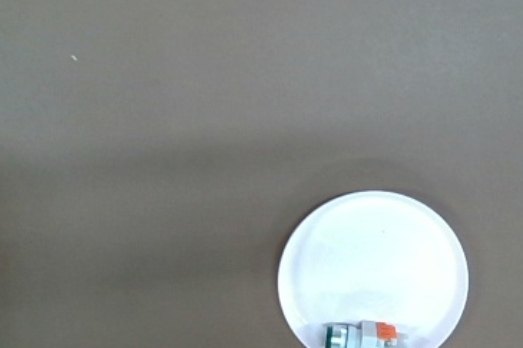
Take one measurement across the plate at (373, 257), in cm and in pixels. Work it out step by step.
Actual size ≈ 18.6 cm
Edges: (278, 281), (467, 281)
Size in pixels = 467 - 278 = 189 px
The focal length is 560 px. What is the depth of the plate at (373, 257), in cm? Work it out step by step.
Distance = focal length * actual size / size in pixels = 560 * 18.6 / 189 = 55.1 cm
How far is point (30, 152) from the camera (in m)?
0.54
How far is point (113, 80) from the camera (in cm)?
52.5
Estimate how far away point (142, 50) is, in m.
0.52
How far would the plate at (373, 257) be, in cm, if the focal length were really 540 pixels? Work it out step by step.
Distance = focal length * actual size / size in pixels = 540 * 18.6 / 189 = 53.1 cm
